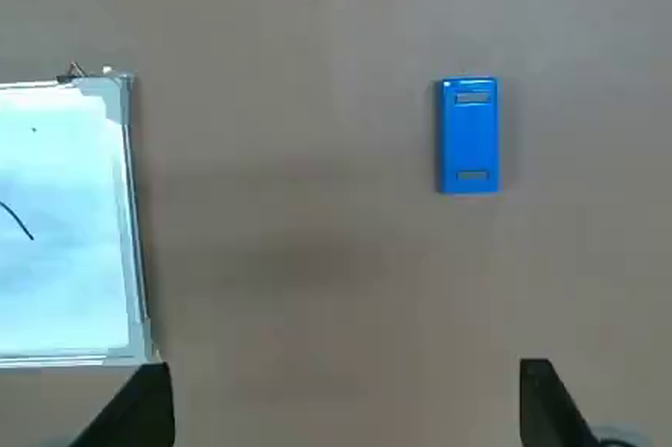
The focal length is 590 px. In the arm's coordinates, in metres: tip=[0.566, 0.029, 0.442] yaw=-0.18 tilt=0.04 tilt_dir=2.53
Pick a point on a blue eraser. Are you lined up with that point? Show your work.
Blue eraser: pixel (464, 98)
Where the gripper would land: (392, 169)
Offset right in the image ≈ 0.068 m
Offset up in the image ≈ 0.070 m
Image right, in the arm's axes = (cos(yaw), sin(yaw)) = (cos(-0.18), sin(-0.18)) = (0.984, -0.179)
Image up, in the arm's axes = (-sin(yaw), cos(yaw)) = (0.179, 0.984)
Move = offset right * image right + offset up * image up = 0.068 * (0.984, -0.179) + 0.070 * (0.179, 0.984) = (0.079, 0.057) m
Goal = tip + move = (0.566, 0.029) + (0.079, 0.057) = (0.645, 0.086) m
Length of the move = sqrt(0.079^2 + 0.057^2) = 0.097 m
Lined up (within 0.02 m)? 0.097 >= 0.02, so no
